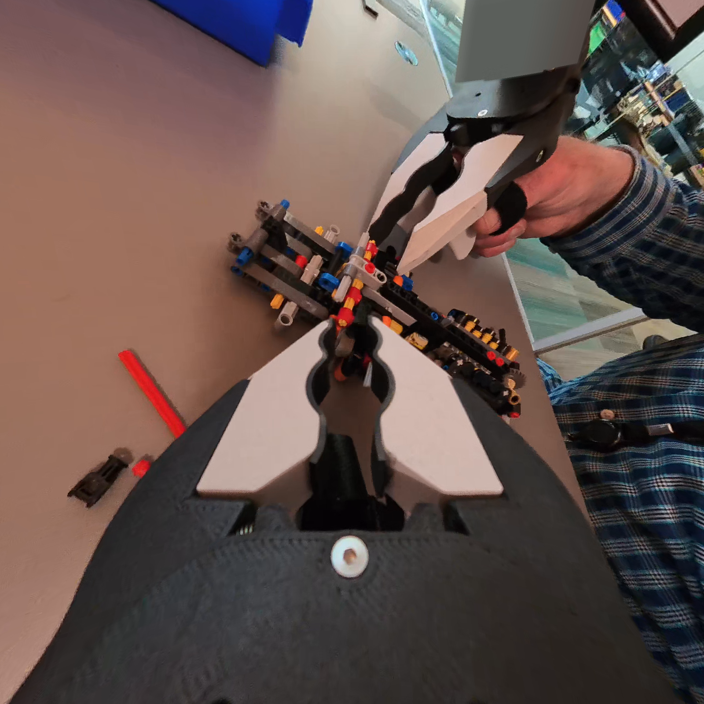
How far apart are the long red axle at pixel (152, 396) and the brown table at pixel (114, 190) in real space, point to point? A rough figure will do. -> 10 cm
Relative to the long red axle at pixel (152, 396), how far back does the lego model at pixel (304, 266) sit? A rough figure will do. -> 5 cm
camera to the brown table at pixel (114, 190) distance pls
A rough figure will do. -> 14 cm
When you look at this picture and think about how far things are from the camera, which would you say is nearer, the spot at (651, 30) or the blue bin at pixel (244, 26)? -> the blue bin at pixel (244, 26)
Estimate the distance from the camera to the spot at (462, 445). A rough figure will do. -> 7 cm
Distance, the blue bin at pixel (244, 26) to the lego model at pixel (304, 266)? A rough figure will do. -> 18 cm
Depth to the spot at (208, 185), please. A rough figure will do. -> 17 cm
